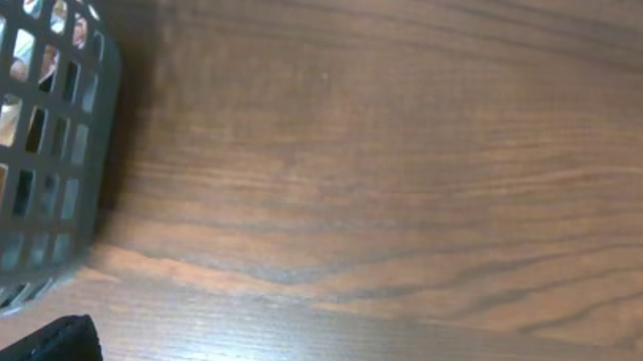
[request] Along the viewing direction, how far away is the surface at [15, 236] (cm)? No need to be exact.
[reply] 31 centimetres
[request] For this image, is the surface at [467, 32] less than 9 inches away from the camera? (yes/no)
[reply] No
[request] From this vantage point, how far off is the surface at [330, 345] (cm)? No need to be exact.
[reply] 36 centimetres
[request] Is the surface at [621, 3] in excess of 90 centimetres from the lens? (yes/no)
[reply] No
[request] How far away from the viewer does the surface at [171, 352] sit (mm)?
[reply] 379 millimetres
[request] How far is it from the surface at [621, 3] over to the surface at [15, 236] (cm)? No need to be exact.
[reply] 43 centimetres
